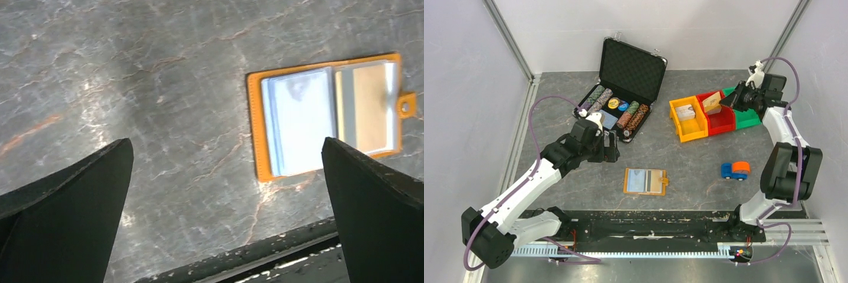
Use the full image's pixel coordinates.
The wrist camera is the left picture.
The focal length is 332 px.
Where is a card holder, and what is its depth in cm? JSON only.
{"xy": [254, 124], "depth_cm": 30.3}
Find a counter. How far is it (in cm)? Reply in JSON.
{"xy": [93, 36], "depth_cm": 26.1}
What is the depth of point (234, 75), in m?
0.295
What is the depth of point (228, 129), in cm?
30.2
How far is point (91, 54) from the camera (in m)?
0.263
